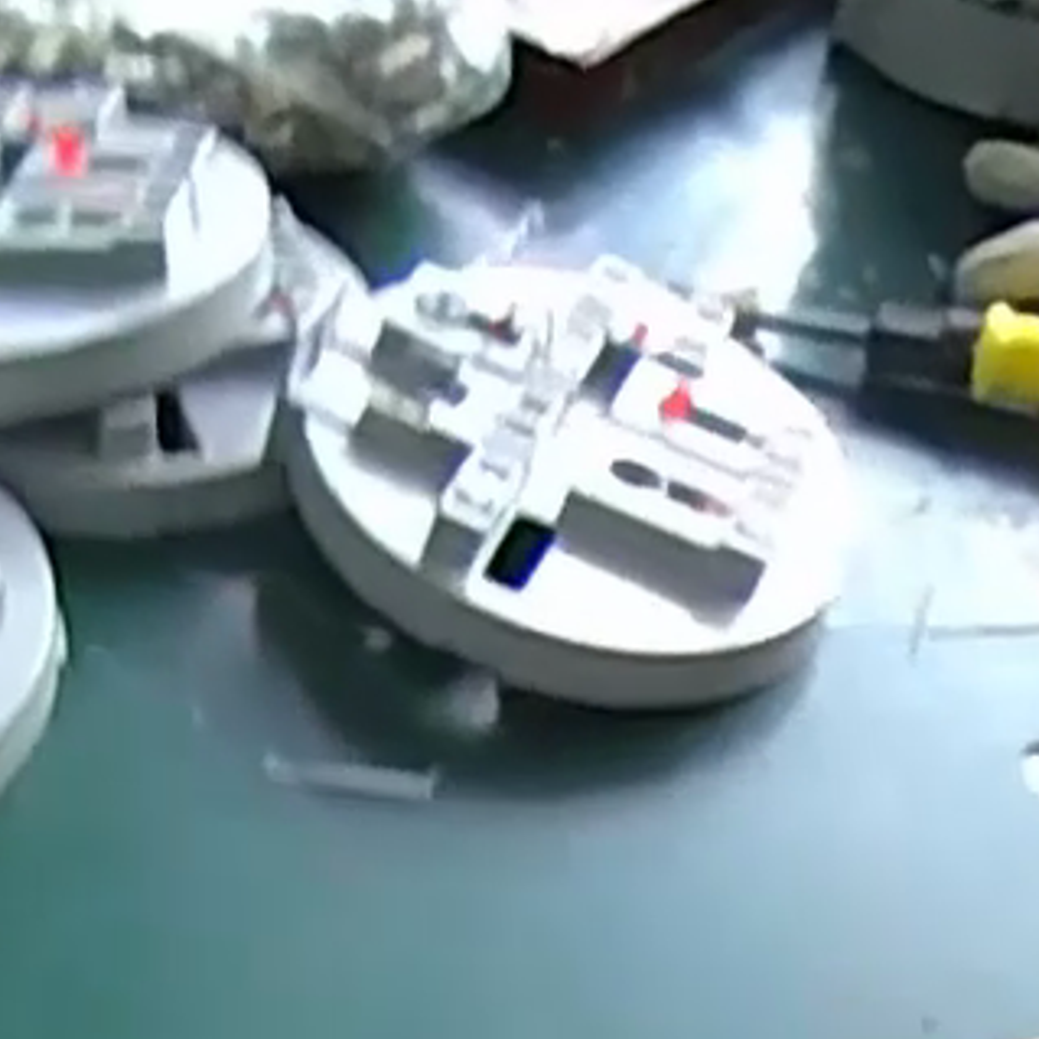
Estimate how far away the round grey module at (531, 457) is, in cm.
38.5
